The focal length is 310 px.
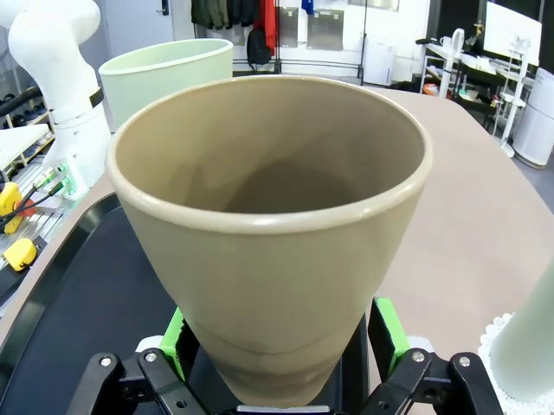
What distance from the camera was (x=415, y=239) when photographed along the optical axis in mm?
270

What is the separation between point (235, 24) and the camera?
3122mm

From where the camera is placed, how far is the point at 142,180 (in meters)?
0.09

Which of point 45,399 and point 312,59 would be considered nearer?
point 45,399

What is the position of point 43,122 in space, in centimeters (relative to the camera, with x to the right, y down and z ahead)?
(-212.3, -86.5, 218.1)

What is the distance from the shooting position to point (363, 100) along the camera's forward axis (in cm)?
9.6

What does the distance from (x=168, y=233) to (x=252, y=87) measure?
7.1 cm

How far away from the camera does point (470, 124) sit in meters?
0.49

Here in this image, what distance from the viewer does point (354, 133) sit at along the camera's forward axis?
104 millimetres

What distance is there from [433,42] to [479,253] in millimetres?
3080

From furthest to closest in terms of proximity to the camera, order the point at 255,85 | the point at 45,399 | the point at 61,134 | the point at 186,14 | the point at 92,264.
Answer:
the point at 186,14 → the point at 61,134 → the point at 92,264 → the point at 45,399 → the point at 255,85

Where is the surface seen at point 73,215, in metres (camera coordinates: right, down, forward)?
(-0.227, -0.002, 0.296)

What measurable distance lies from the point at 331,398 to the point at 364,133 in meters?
0.15

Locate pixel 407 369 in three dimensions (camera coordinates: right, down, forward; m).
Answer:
(0.040, 0.047, 0.083)

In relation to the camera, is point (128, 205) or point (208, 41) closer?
point (128, 205)

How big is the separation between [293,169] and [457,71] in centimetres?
265.5

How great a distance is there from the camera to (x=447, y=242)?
26.6 cm

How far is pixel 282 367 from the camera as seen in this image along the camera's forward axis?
0.291 feet

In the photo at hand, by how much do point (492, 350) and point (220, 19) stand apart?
143.14 inches

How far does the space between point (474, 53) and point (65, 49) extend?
3041 mm

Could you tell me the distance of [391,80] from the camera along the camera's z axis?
3.36 meters

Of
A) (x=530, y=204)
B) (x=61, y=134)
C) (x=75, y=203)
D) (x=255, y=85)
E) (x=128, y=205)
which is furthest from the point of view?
(x=75, y=203)

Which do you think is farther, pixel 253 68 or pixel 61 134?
pixel 253 68
